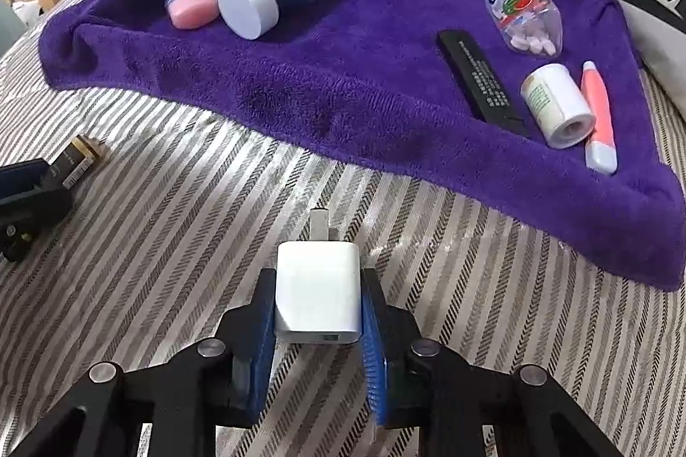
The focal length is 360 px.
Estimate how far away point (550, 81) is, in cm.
13.2
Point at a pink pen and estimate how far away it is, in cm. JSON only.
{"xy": [601, 146], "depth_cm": 12.9}
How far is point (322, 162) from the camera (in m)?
0.150
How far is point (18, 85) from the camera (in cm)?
20.8
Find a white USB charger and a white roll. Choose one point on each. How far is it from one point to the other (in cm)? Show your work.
White USB charger: at (318, 308), depth ≈ 9.6 cm
White roll: at (559, 106), depth ≈ 12.7 cm
Offset across the image ≈ 12.5 cm
Depth offset = 12.7 - 9.6 = 3.1 cm
Total distance = √(offset across the image² + depth offset²) = √(12.5² + 3.1²) = 12.9 cm
